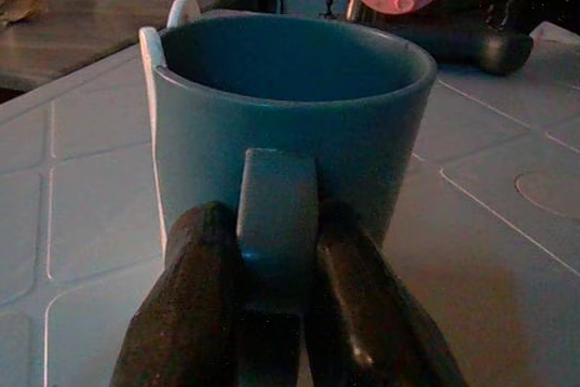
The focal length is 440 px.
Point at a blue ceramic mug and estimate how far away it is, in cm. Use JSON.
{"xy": [279, 114], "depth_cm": 8.4}
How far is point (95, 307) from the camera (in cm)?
16.1
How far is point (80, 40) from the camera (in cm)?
50.6
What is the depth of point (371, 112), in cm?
8.8
